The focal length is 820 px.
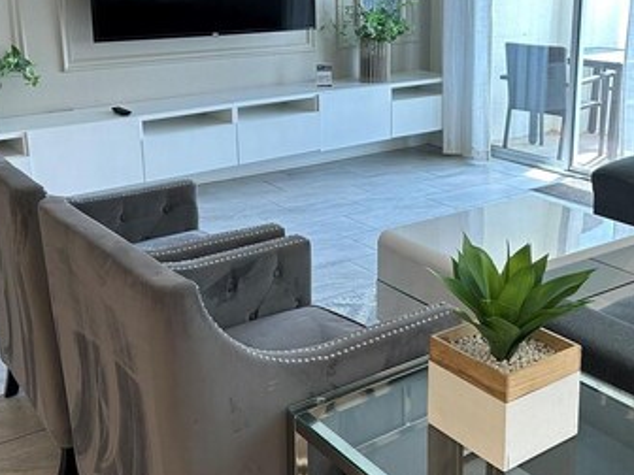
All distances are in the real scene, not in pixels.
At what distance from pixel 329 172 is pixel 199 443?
156 inches

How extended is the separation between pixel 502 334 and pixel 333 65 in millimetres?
4344

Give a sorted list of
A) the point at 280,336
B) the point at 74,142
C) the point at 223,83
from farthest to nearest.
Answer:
the point at 223,83 → the point at 74,142 → the point at 280,336

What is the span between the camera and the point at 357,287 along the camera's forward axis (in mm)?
3586

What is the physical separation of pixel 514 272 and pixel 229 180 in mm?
3956

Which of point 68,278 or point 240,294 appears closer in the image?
point 68,278

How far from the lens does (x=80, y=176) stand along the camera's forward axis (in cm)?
440

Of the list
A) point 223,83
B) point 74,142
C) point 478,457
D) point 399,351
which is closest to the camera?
point 478,457

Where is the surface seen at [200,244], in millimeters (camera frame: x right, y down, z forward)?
(-336, 16, 2419)

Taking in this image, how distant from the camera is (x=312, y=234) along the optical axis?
14.0 feet

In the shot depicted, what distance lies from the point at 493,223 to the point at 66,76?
2694 mm

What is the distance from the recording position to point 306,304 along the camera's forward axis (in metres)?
2.48

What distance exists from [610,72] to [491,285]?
3.87 m

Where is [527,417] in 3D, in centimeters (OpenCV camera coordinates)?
(37, 32, 146)

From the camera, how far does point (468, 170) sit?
541 cm

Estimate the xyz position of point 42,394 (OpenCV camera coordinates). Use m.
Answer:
(-0.72, 0.41, 2.26)

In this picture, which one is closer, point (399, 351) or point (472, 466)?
point (472, 466)

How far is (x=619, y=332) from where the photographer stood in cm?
193

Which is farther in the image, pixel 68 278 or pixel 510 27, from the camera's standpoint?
pixel 510 27

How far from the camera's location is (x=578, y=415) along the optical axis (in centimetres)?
161

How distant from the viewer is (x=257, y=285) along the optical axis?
2.35 metres

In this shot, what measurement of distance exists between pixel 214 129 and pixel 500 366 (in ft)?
11.6

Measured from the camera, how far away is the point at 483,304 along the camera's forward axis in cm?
145
